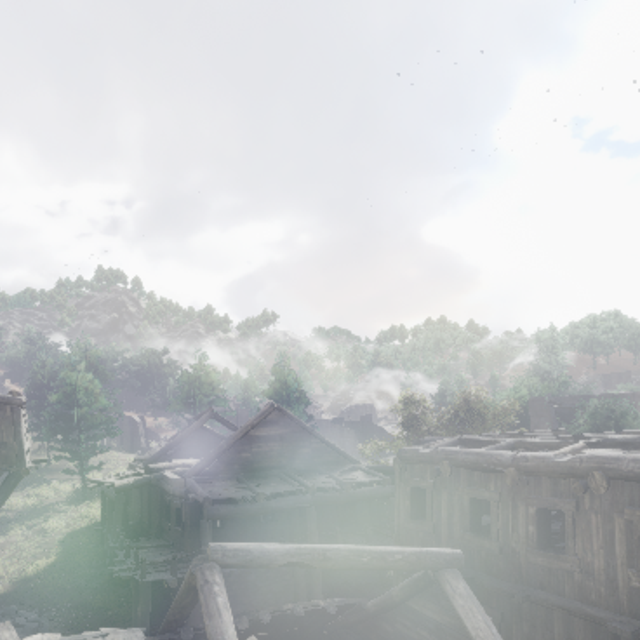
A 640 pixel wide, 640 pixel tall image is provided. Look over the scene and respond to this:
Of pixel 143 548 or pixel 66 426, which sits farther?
pixel 66 426

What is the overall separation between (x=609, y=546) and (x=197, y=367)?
1724 inches

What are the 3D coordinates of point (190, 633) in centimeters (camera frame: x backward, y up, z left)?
(-1055, -664, 271)

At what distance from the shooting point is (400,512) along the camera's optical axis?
16.1m

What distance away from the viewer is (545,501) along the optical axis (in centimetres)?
1168

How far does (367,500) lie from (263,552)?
15.1 m

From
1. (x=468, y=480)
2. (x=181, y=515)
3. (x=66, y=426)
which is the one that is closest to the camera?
(x=468, y=480)

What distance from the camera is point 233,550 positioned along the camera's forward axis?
30.4 feet

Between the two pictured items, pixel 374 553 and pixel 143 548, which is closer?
pixel 374 553

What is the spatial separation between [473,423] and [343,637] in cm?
1924

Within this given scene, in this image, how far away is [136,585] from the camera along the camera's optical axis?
1990 centimetres

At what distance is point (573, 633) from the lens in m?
10.7

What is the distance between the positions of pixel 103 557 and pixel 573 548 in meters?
23.6

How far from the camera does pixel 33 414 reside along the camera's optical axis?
48.8m

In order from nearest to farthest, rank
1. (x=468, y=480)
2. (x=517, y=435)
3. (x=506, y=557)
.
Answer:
(x=506, y=557), (x=468, y=480), (x=517, y=435)

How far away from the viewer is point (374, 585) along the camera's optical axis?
24662 mm

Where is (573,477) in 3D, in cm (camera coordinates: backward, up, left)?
(-1125, -330, -503)

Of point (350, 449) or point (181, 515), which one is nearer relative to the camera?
point (181, 515)

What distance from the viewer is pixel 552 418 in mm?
43615

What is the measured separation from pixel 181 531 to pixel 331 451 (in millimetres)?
7899

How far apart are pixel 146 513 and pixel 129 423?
127 ft

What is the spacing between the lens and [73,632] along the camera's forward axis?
64.8ft

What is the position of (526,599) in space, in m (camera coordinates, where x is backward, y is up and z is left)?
(-11.52, -6.09, -4.40)
